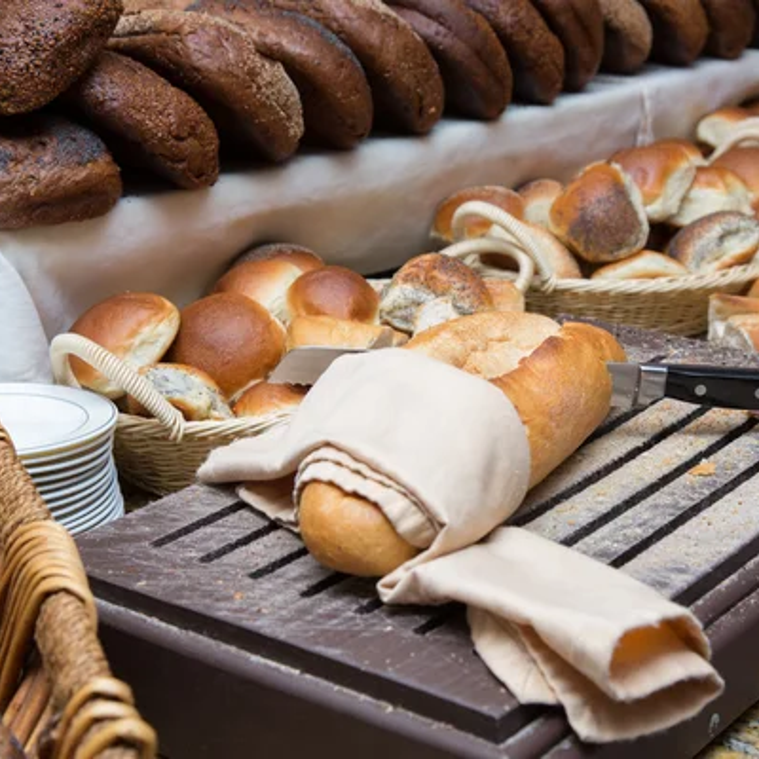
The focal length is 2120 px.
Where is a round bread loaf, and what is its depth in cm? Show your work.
Pixel: (219, 76)
Endpoints: (133, 14), (300, 137)
Span in pixels = √((300 - 133)² + (137 - 14)²) = 207 px
Real span ≈ 15.0 cm
Distance = focal length × real span / span in pixels = 2120 × 15.0 / 207 = 153.6 cm
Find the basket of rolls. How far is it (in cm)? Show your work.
Pixel: (243, 344)
Endpoints: (57, 382), (524, 257)
Span in pixels = √((524 - 57)² + (382 - 257)²) = 483 px
Real span ≈ 33.7 cm
Distance = focal length × real span / span in pixels = 2120 × 33.7 / 483 = 147.9 cm
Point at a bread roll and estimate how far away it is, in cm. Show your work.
Pixel: (534, 389)
Endpoints: (314, 553), (598, 329)
Span in pixels = √((598 - 314)² + (553 - 329)²) = 362 px
Real span ≈ 21.1 cm
Distance = focal length × real span / span in pixels = 2120 × 21.1 / 362 = 123.6 cm
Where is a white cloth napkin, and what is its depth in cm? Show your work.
Pixel: (465, 543)
Endpoints: (310, 395), (693, 714)
Span in pixels = √((693 - 310)² + (714 - 395)²) = 498 px
Real span ≈ 26.1 cm
Distance = focal length × real span / span in pixels = 2120 × 26.1 / 498 = 111.1 cm
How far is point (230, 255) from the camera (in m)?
1.642
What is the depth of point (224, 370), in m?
1.476
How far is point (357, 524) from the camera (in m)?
1.111
